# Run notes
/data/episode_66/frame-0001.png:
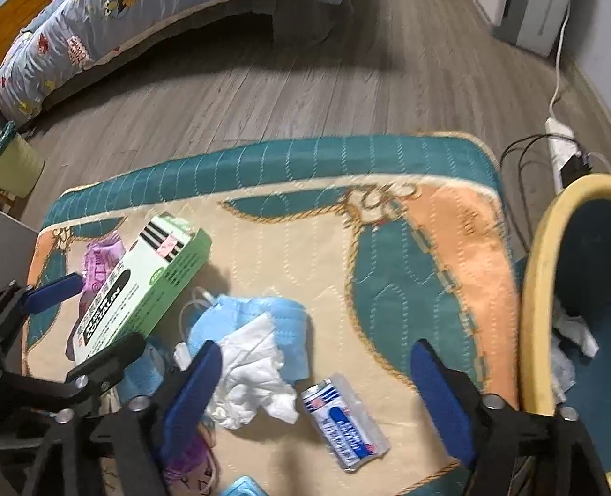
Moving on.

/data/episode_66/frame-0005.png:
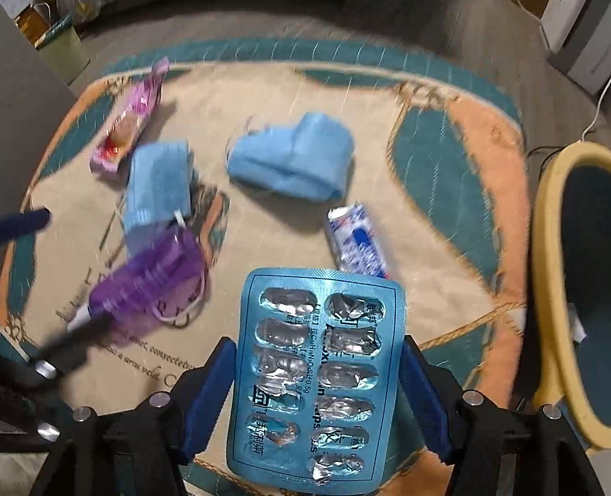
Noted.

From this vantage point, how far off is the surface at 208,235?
184 mm
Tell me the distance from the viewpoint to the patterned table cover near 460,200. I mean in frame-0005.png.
162 mm
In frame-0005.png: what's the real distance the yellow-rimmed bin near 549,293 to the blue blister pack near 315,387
138 mm
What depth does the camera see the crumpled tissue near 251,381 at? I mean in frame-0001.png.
128 mm
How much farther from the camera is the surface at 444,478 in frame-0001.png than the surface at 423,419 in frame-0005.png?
39 mm
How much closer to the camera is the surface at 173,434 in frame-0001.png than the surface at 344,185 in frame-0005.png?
103 mm
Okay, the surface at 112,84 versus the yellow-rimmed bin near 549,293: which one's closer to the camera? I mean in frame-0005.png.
the yellow-rimmed bin near 549,293
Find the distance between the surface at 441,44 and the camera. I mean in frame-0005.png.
562 mm
